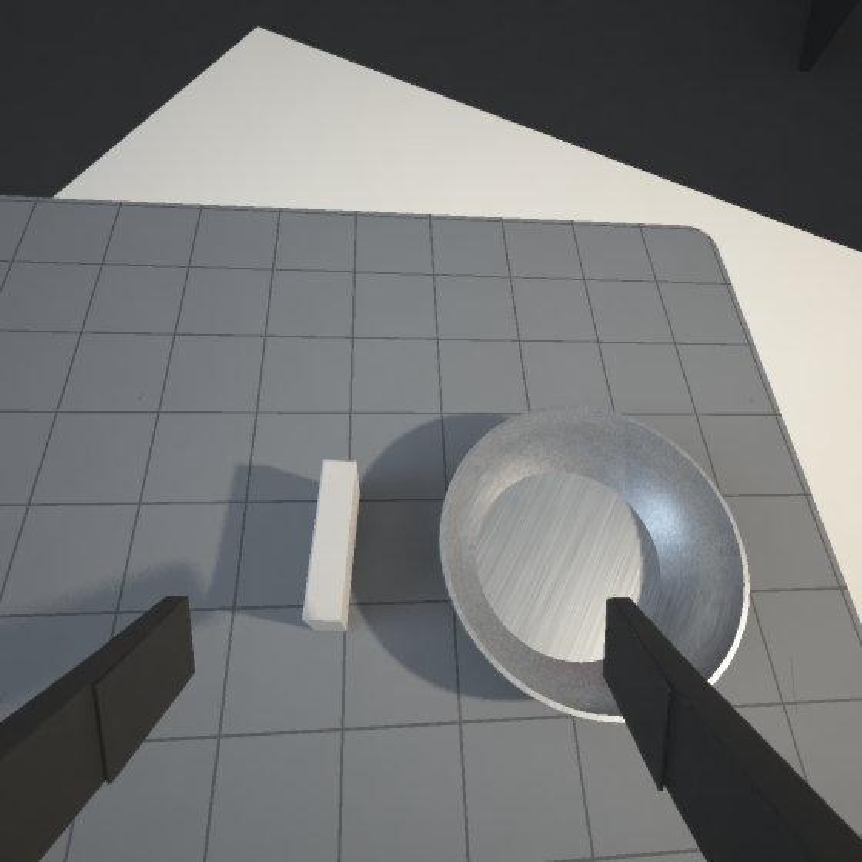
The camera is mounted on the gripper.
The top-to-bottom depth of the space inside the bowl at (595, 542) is 3.0cm.
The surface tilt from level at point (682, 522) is 53 degrees.
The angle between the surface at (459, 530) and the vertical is 40 degrees.
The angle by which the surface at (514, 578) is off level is 0 degrees.
